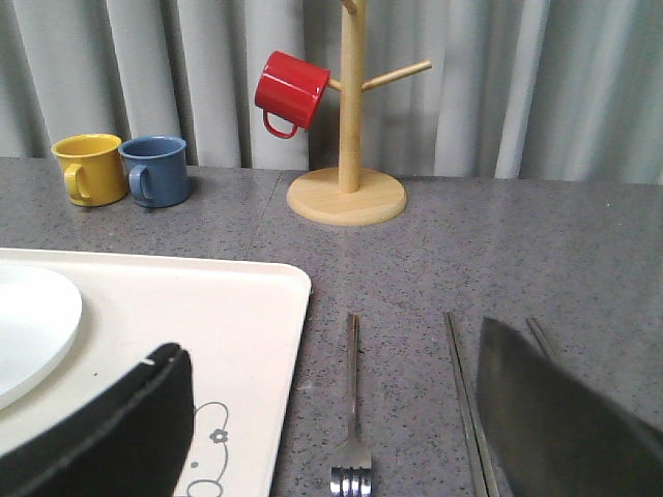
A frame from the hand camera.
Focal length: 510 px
**With respect to the gripper, is the fork located at column 353, row 414 located on the left or on the right? Use a full sentence.**
To center on the fork located at column 353, row 414, the arm must translate right.

**what is distance of the fork located at column 353, row 414 to the camera
Use a full sentence.**
The fork located at column 353, row 414 appears at a camera distance of 13.6 inches.

